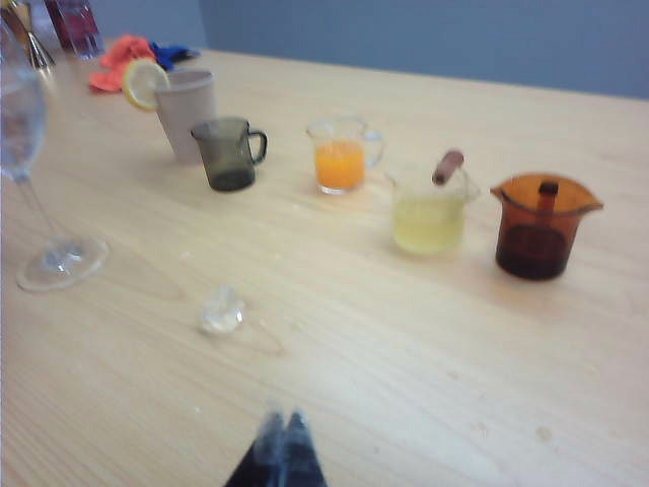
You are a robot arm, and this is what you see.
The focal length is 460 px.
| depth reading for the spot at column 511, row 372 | 27.8 centimetres |
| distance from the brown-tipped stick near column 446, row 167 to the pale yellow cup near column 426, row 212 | 6.0 centimetres |
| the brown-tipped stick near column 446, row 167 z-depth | 39.7 centimetres |
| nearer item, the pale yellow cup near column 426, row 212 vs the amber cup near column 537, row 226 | The amber cup |
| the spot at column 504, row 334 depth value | 30.2 centimetres |
